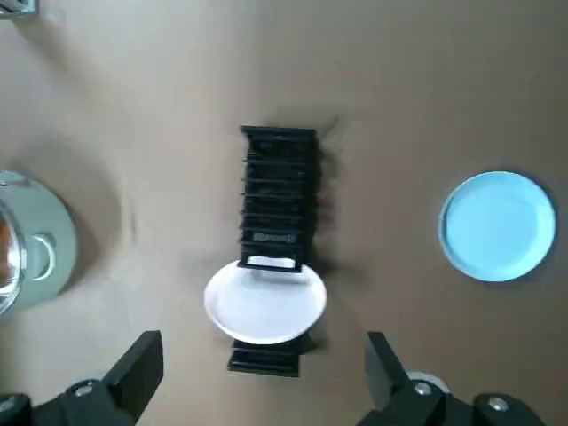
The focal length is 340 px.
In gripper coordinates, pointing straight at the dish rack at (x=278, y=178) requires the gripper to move up.
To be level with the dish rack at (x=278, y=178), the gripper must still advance 43.0 cm.
